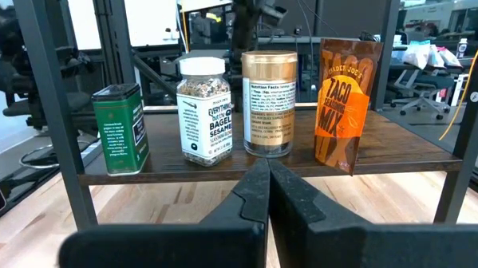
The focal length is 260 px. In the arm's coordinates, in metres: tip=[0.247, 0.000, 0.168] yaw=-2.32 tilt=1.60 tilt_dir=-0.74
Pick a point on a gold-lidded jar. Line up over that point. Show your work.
Gold-lidded jar: pixel (268, 101)
Going straight down, the gripper lands: below the picture
Error right in the picture ~ 0.015 m
Error up in the picture ~ 0.166 m
Picture right, in the arm's axes = (cos(yaw), sin(yaw)) = (cos(-2.32), sin(-2.32)) = (-0.681, -0.732)
Picture up, in the arm's axes = (-sin(yaw), cos(yaw)) = (0.732, -0.681)
Move = error right * picture right + error up * picture up = 0.015 * (-0.681, -0.732) + 0.166 * (0.732, -0.681) = (0.111, -0.124) m
Goal = tip + move = (0.247, 0.000) + (0.111, -0.124) = (0.358, -0.124) m
Distance to move = sqrt(0.111**2 + (-0.124)**2) = 0.166 m
Already lined up (within 0.02 m)? 0.166 >= 0.02, so no
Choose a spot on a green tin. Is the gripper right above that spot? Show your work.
Green tin: pixel (120, 130)
Going straight down, the gripper lands: below the picture
Error right in the picture ~ -0.133 m
Error up in the picture ~ 0.144 m
Picture right, in the arm's axes = (cos(yaw), sin(yaw)) = (cos(-2.32), sin(-2.32)) = (-0.681, -0.732)
Picture up, in the arm's axes = (-sin(yaw), cos(yaw)) = (0.732, -0.681)
Move = error right * picture right + error up * picture up = -0.133 * (-0.681, -0.732) + 0.144 * (0.732, -0.681) = (0.196, -0.001) m
Goal = tip + move = (0.247, 0.000) + (0.196, -0.001) = (0.443, -0.001) m
Distance to move = sqrt(0.196**2 + (-0.001)**2) = 0.196 m
Lined up (within 0.02 m)? 0.196 >= 0.02, so no
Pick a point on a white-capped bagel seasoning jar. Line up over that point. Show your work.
White-capped bagel seasoning jar: pixel (204, 111)
Going straight down, the gripper lands: below the picture
Error right in the picture ~ -0.050 m
Error up in the picture ~ 0.149 m
Picture right, in the arm's axes = (cos(yaw), sin(yaw)) = (cos(-2.32), sin(-2.32)) = (-0.681, -0.732)
Picture up, in the arm's axes = (-sin(yaw), cos(yaw)) = (0.732, -0.681)
Move = error right * picture right + error up * picture up = -0.050 * (-0.681, -0.732) + 0.149 * (0.732, -0.681) = (0.143, -0.065) m
Goal = tip + move = (0.247, 0.000) + (0.143, -0.065) = (0.390, -0.065) m
Distance to move = sqrt(0.143**2 + (-0.065)**2) = 0.157 m
Already lined up (within 0.02 m)? 0.157 >= 0.02, so no
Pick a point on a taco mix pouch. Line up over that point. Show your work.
Taco mix pouch: pixel (346, 101)
Going straight down, the gripper lands: below the picture
Error right in the picture ~ 0.084 m
Error up in the picture ~ 0.138 m
Picture right, in the arm's axes = (cos(yaw), sin(yaw)) = (cos(-2.32), sin(-2.32)) = (-0.681, -0.732)
Picture up, in the arm's axes = (-sin(yaw), cos(yaw)) = (0.732, -0.681)
Move = error right * picture right + error up * picture up = 0.084 * (-0.681, -0.732) + 0.138 * (0.732, -0.681) = (0.044, -0.155) m
Goal = tip + move = (0.247, 0.000) + (0.044, -0.155) = (0.291, -0.155) m
Distance to move = sqrt(0.044**2 + (-0.155)**2) = 0.161 m
Already lined up (within 0.02 m)? 0.161 >= 0.02, so no
